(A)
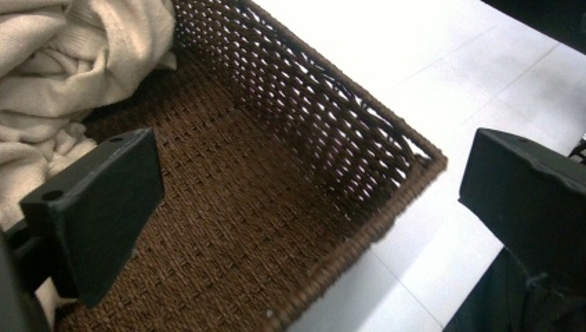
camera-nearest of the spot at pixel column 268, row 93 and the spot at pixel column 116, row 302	The spot at pixel column 116, row 302.
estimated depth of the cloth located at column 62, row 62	0.22 m.
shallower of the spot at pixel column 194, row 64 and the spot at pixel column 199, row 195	The spot at pixel column 199, row 195.
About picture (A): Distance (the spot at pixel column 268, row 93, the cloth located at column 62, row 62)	0.16 m.
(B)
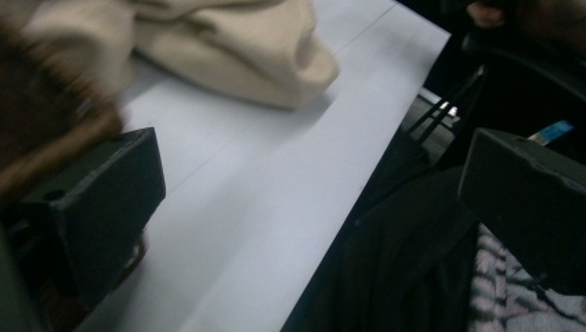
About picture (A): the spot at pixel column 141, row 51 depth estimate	0.25 m.
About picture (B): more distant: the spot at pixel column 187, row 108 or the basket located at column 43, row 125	The spot at pixel column 187, row 108.
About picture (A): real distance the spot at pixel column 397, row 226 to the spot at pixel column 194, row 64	0.28 m.
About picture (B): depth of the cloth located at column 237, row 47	0.22 m.
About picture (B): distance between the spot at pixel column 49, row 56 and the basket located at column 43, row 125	0.04 m.
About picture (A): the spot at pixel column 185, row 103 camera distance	0.31 m.
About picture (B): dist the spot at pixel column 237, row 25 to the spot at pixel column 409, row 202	0.21 m.
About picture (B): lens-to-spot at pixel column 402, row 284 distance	0.22 m.
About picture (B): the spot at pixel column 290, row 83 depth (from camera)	0.24 m.
